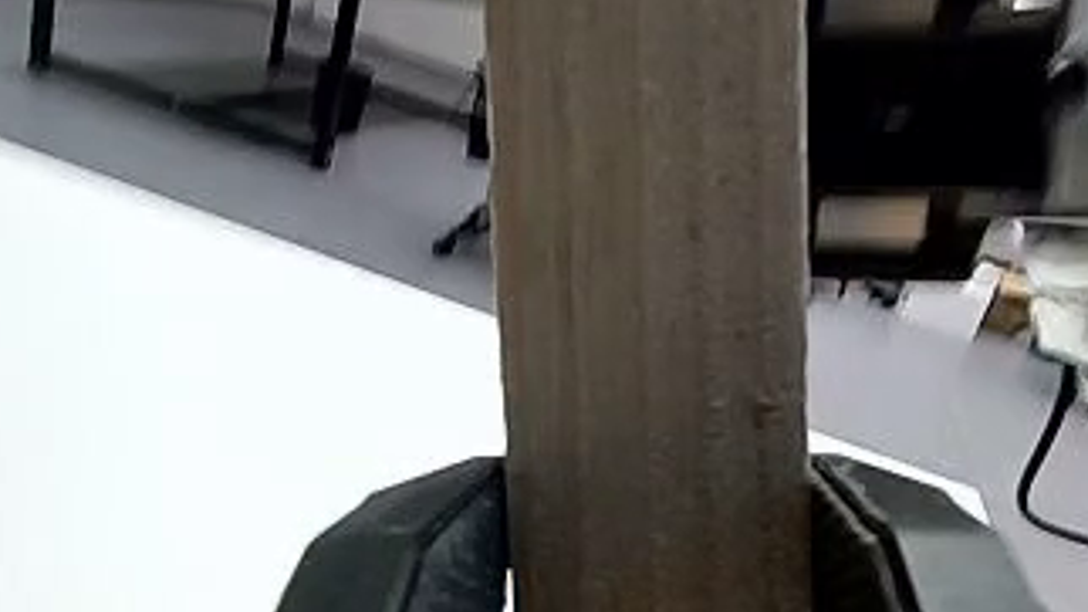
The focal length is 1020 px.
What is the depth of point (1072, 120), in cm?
24.2
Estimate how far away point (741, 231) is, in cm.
8.6
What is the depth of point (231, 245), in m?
0.660
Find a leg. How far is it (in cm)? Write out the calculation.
Location: (636, 214)
Endpoints: (497, 290), (805, 280)
Apparent size = √((805 - 497)² + (290 - 280)²) = 308 px
True size ≈ 2.6 cm
Depth = focal length · true size / apparent size = 1020 · 2.6 / 308 = 8.6 cm
